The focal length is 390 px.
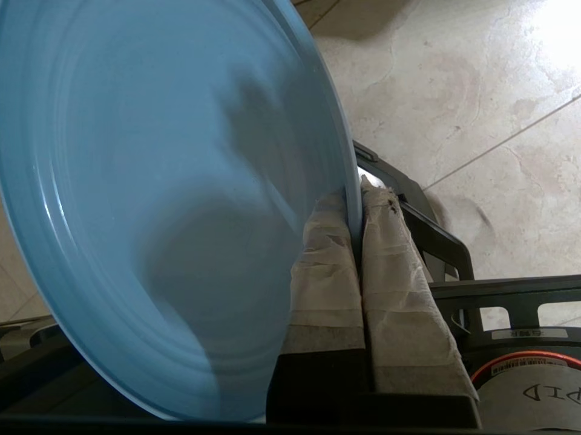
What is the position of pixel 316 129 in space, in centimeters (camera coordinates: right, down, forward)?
(0.9, -3.0, 13.3)

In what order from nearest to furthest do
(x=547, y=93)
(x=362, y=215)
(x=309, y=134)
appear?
(x=362, y=215) → (x=309, y=134) → (x=547, y=93)

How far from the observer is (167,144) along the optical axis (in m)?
0.178

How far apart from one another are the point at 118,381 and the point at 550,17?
25.64 inches

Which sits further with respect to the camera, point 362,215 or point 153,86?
point 153,86

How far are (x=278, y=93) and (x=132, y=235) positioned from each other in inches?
4.13

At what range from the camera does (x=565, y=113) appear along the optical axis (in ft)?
1.763

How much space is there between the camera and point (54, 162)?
0.629ft

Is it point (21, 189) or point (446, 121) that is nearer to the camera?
point (21, 189)

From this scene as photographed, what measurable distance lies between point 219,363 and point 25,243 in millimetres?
107

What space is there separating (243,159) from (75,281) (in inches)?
4.20

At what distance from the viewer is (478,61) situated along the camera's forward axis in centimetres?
56.2

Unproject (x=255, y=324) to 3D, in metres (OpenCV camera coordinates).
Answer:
(-0.015, 0.047, 0.173)

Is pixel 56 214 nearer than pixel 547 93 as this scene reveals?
Yes

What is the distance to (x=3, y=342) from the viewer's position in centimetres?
43.7

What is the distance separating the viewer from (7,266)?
1.221 metres

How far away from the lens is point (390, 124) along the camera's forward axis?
64.4 cm

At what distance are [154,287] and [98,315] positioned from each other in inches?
1.18

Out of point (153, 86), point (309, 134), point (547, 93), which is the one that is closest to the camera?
point (309, 134)

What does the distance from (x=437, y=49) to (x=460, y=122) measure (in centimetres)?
11.7

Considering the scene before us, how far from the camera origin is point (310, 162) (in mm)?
141

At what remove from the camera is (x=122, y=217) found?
0.195m

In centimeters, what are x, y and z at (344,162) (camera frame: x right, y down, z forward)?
(1.6, -1.6, 11.6)
